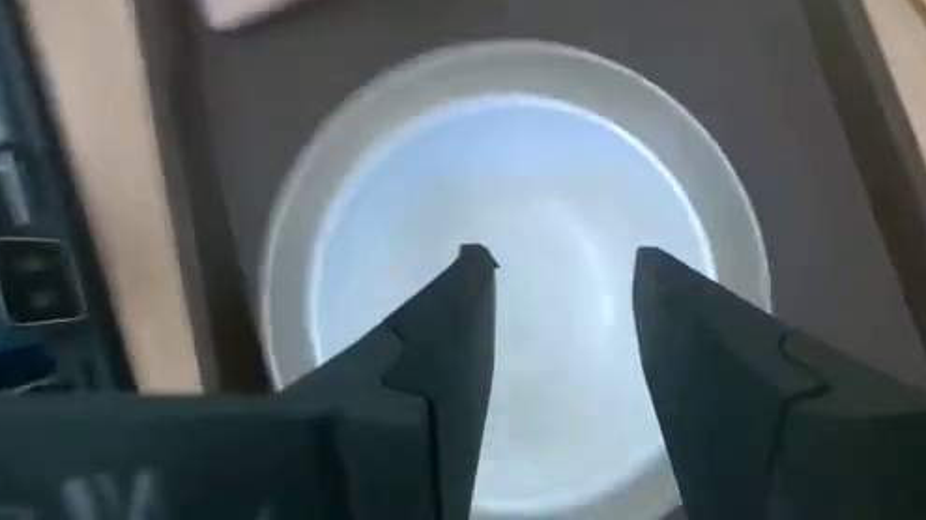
if the hand moves 100 millimeters straight ahead, does it still fall short of the bowl at (528,221)
(1) No (2) Yes
=> 2
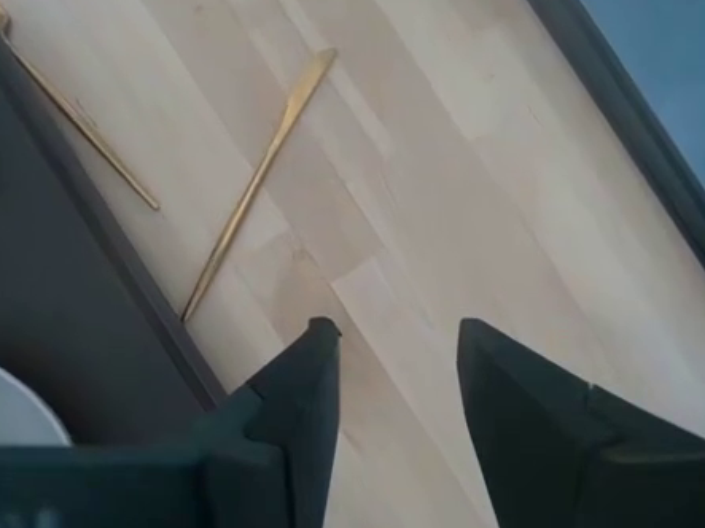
if the hand moves 200 millimeters straight ahead, does it still fall short of the gold knife at (258,180)
(1) No (2) Yes
=> 2
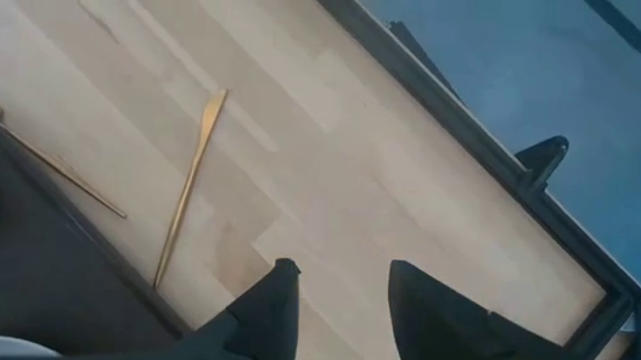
if the hand moves 400 millimeters straight ahead, does it still fall short of the gold knife at (190,183)
(1) No (2) Yes
=> 1
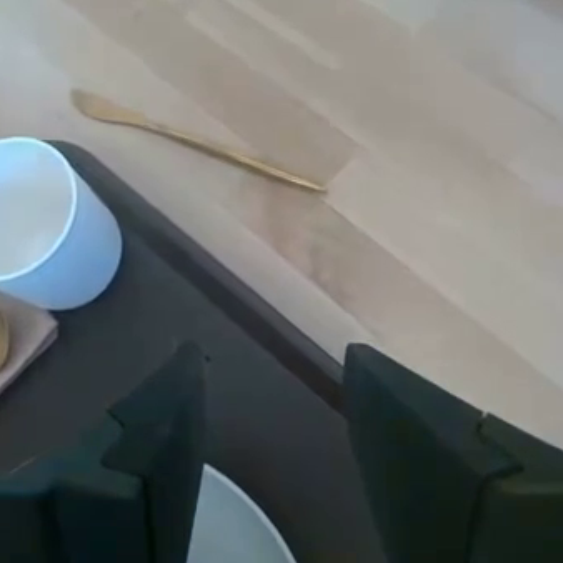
if the hand moves 550 millimeters straight ahead, does it still fall short of the knife at (199,145)
(1) No (2) Yes
=> 1
